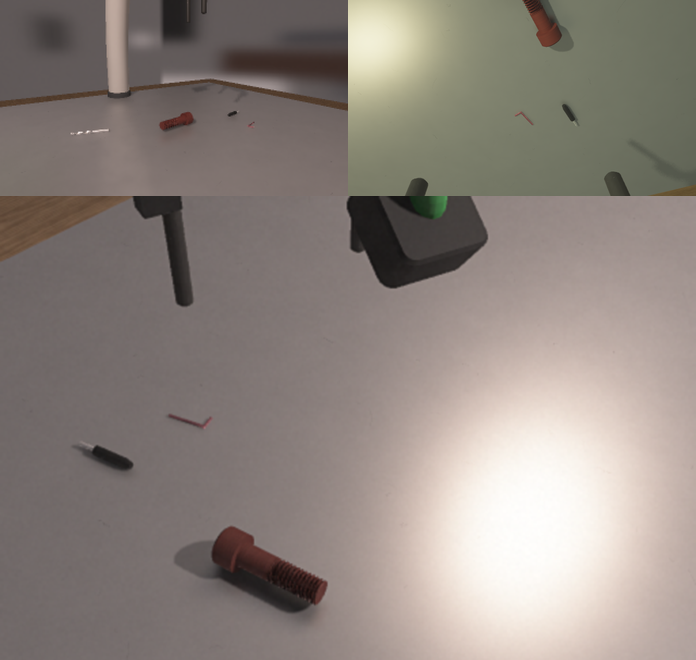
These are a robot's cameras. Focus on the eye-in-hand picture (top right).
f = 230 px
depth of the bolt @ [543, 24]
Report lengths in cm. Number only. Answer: 30.2
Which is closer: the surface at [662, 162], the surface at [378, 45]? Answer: surface at [378, 45]
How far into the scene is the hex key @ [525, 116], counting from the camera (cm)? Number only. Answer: 42.0
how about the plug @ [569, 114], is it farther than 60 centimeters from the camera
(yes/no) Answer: no
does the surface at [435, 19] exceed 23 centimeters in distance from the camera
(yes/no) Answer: yes
